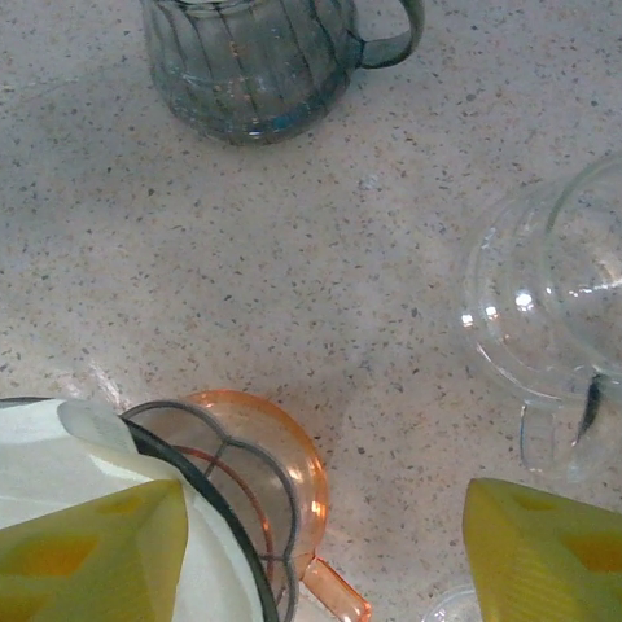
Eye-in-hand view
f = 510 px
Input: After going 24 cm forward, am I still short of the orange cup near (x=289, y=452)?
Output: Nope
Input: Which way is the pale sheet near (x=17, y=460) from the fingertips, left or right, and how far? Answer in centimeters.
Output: It's 6.0 cm to the left.
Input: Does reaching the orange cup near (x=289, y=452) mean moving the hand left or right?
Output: Left!
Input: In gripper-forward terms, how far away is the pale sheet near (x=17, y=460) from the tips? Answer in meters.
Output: 0.007 m in the pointing direction.
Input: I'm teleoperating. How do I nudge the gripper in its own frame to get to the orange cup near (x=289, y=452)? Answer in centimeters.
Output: It's 1.6 cm to the left, 10.2 cm down and 13.0 cm forward in the gripper's frame.
